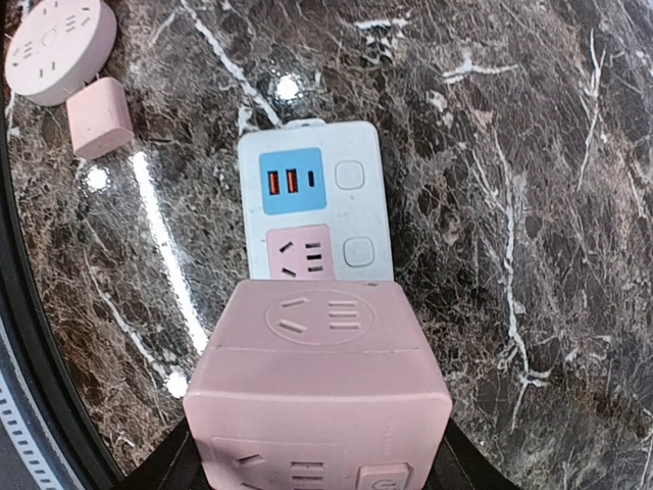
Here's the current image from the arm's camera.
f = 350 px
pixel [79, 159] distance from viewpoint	21.1 cm.
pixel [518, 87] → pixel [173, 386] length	33.3 cm.
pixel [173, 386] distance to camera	21.6 cm.
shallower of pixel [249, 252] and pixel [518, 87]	Pixel [249, 252].
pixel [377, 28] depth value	21.3 cm.
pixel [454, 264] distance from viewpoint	21.8 cm.
